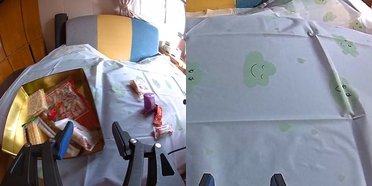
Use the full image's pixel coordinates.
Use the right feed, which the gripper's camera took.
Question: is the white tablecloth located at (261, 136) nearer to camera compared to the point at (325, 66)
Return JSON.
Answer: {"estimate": true}

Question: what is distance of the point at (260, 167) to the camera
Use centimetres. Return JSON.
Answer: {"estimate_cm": 16.9}

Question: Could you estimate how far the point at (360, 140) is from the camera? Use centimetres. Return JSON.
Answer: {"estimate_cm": 20.7}

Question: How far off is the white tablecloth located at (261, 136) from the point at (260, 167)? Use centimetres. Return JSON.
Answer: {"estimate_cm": 3.5}

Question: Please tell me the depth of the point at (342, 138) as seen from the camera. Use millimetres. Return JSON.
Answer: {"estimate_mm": 207}

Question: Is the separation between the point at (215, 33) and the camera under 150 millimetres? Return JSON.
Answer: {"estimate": false}

